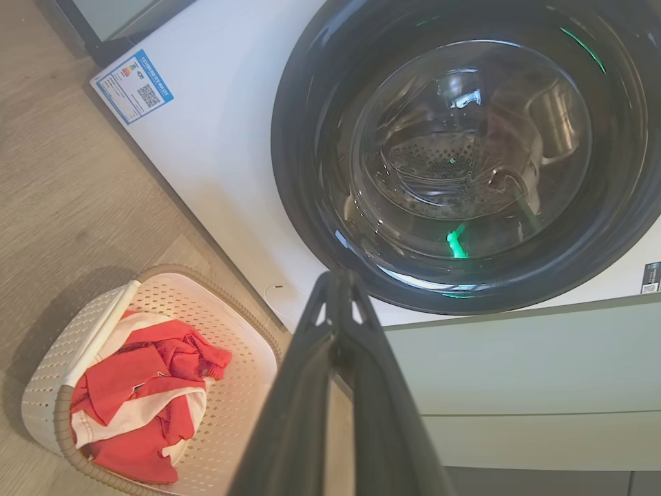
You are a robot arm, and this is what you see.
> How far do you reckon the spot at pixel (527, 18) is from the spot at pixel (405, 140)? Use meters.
The segment joining the spot at pixel (527, 18) and the spot at pixel (405, 140) has a length of 0.182 m.
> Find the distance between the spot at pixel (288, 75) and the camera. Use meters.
The estimated depth of the spot at pixel (288, 75) from the camera is 0.370 m.
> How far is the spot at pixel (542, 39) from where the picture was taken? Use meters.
In this image, the depth of the spot at pixel (542, 39) is roughly 0.306 m.
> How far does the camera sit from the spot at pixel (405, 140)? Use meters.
The scene depth at the spot at pixel (405, 140) is 0.437 m.
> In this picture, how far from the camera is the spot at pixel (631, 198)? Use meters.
Looking through the camera, the spot at pixel (631, 198) is about 0.364 m away.
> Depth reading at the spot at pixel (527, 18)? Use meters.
The range from the camera to the spot at pixel (527, 18) is 0.292 m.
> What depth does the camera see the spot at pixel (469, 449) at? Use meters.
The scene depth at the spot at pixel (469, 449) is 1.065 m.
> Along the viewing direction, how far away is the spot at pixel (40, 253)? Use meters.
The distance from the camera to the spot at pixel (40, 253) is 0.421 m.
